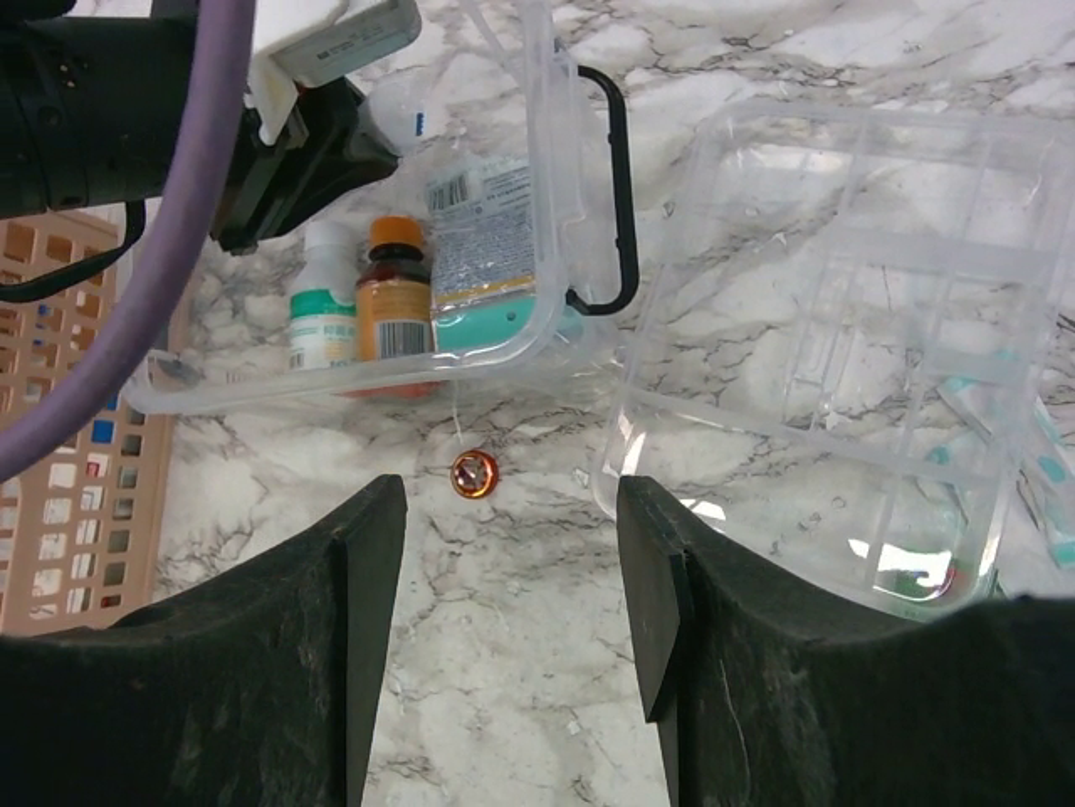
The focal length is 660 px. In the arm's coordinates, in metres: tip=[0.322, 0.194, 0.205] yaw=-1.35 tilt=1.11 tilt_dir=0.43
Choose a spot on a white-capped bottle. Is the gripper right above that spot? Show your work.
White-capped bottle: pixel (323, 290)
Spot straight below the gripper: (671, 509)
Gap right in the image: about -0.176 m
Gap up in the image: about 0.120 m
Image right, in the arm's axes = (cos(yaw), sin(yaw)) = (cos(-1.35), sin(-1.35)) = (0.219, -0.976)
Image up, in the arm's axes = (-sin(yaw), cos(yaw)) = (0.976, 0.219)
Move = gap right * image right + gap up * image up = -0.176 * (0.219, -0.976) + 0.120 * (0.976, 0.219) = (0.079, 0.198) m
Goal = tip + move = (0.322, 0.194) + (0.079, 0.198) = (0.401, 0.392) m
Length of the move = sqrt(0.079^2 + 0.198^2) = 0.213 m
Lined up (within 0.02 m)? 0.213 >= 0.02, so no
